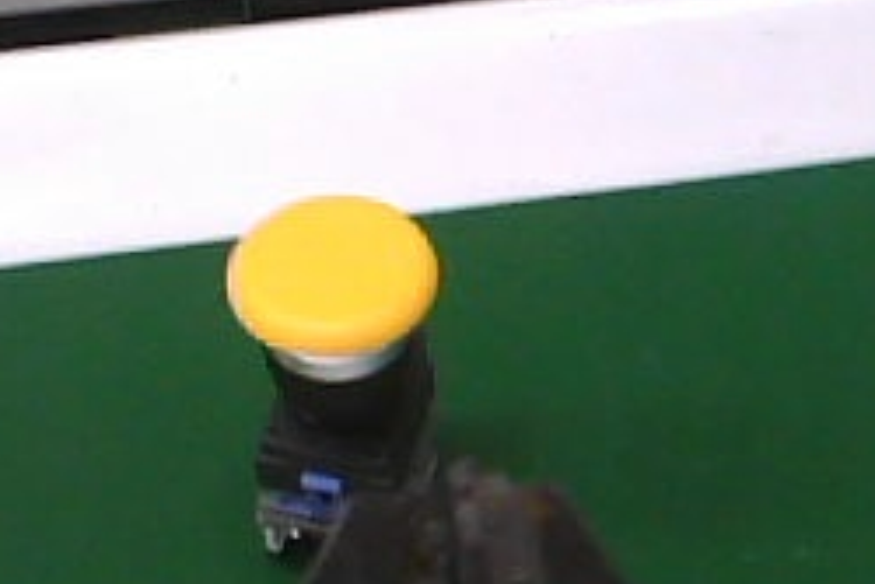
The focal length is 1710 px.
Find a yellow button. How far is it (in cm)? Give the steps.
Location: (334, 278)
Edges: (229, 276), (435, 276)
Size in pixels = 435 − 229 = 206 px
Real size ≈ 3.9 cm
Depth = focal length × real size ÷ size in pixels = 1710 × 3.9 ÷ 206 = 32.4 cm
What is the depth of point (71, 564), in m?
0.355
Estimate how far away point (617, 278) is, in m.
0.407
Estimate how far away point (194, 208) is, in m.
0.527
